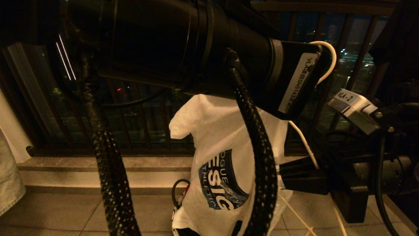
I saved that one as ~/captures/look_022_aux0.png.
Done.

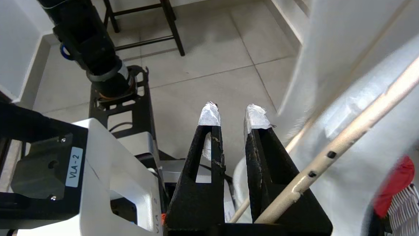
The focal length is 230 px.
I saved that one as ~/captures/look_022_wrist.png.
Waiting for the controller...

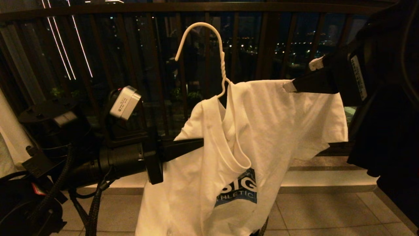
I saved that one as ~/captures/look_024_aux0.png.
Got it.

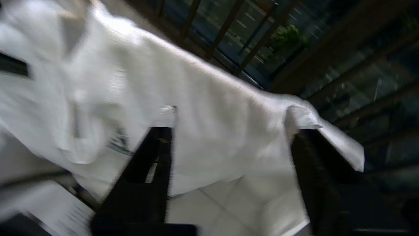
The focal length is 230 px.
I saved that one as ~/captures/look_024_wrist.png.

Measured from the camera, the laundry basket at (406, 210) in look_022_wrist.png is 0.531 m away.
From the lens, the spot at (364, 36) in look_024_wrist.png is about 0.611 m away.
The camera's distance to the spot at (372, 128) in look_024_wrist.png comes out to 0.786 m.
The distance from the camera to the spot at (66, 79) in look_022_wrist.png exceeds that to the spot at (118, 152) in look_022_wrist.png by 1.107 m.
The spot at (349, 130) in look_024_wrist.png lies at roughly 0.848 m from the camera.
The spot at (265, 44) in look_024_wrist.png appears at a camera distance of 0.802 m.
